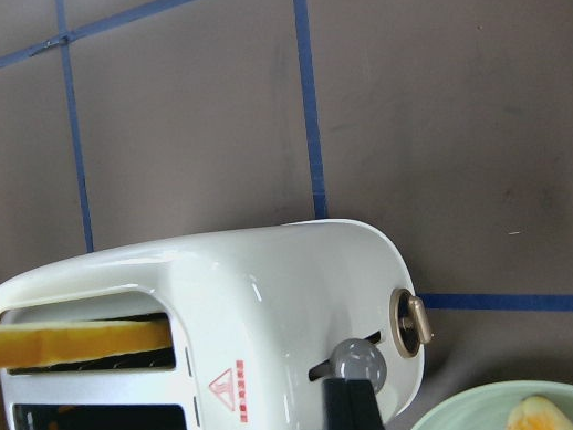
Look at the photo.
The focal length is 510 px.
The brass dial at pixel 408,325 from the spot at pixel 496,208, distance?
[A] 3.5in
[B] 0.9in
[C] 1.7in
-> A
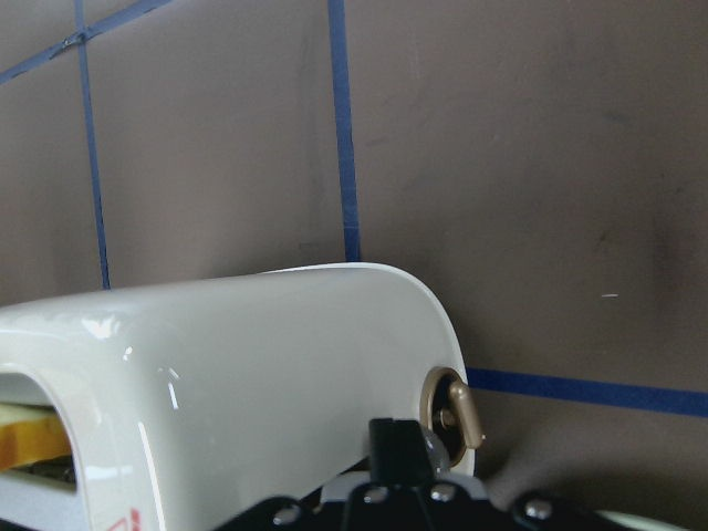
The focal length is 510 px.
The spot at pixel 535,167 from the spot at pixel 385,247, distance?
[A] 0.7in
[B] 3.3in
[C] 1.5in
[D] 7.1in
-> B
